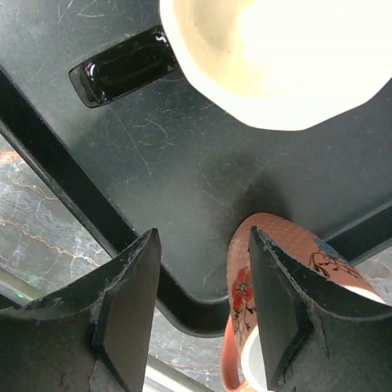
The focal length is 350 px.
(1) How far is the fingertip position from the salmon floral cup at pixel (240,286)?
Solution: 61 mm.
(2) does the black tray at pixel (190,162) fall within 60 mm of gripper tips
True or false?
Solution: False.
